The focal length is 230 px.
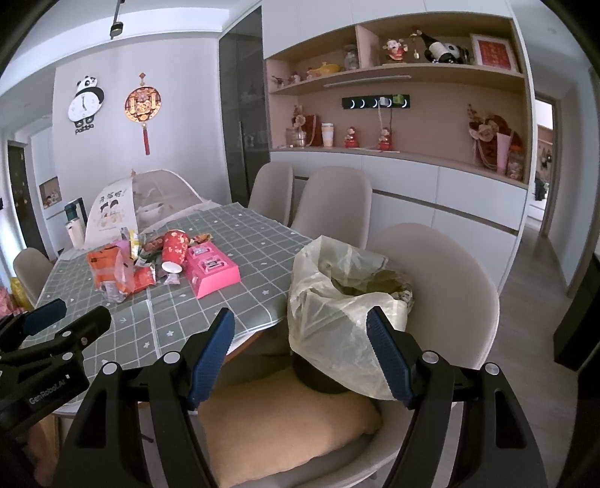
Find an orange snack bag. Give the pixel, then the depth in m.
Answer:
[107,268], 0.389 m

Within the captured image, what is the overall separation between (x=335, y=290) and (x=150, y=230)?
0.786 meters

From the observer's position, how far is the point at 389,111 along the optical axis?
1120mm

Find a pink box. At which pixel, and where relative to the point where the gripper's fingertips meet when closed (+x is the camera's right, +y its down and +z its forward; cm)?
(212, 270), offset (-17.9, 0.0, 31.3)

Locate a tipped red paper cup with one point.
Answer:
[174,250]

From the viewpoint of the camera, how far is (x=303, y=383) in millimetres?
462

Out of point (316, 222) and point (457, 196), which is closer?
point (457, 196)

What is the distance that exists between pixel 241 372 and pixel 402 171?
1.036 meters

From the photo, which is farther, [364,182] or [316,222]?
[316,222]

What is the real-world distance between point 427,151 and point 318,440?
1355 mm

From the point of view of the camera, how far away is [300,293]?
1.109 ft

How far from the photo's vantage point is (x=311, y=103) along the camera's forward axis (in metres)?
1.524

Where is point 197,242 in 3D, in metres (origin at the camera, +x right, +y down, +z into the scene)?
(-0.277, -0.028, 0.577)

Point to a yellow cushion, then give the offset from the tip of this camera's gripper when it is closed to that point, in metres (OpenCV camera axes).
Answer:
(285, 417), offset (-0.033, 0.299, 0.258)

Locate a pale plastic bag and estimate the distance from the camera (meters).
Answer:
[345,300], 0.316 meters

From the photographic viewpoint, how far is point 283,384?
1.512 ft

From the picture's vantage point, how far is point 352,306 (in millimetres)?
309

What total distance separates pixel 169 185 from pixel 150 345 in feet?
2.949

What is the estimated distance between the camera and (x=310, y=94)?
1.486 metres

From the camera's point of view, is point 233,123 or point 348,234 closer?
point 348,234

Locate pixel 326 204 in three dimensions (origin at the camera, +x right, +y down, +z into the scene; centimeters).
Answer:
(12.8, -23.7, 112.7)

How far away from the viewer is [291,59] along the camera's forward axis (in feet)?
4.328
